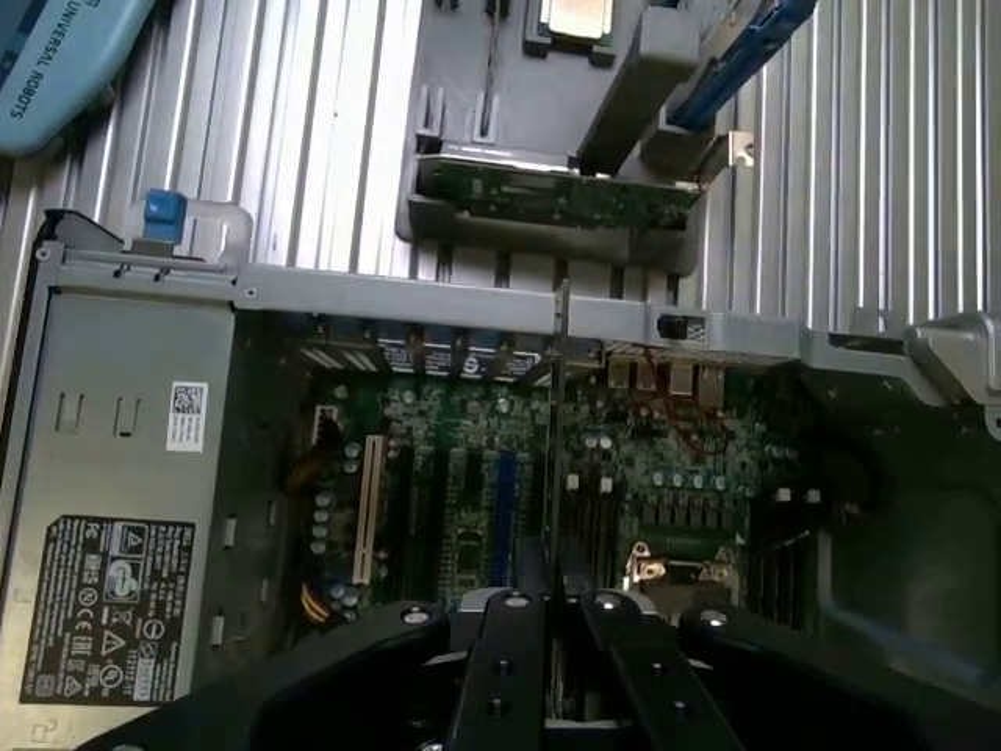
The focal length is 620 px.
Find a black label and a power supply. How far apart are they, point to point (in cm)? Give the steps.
Black label: at (107, 612), depth ≈ 21.5 cm
Power supply: at (93, 338), depth ≈ 22.5 cm
Gap across the image ≈ 9.8 cm
Depth gap = 22.5 - 21.5 = 1.0 cm
Total distance = √(gap across the image² + depth gap²) = √(9.8² + 1.0²) = 9.9 cm
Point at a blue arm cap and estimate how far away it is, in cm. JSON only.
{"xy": [46, 64], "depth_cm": 36.5}
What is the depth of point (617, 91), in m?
0.325
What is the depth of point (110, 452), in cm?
22.2
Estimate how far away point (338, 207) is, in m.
0.410
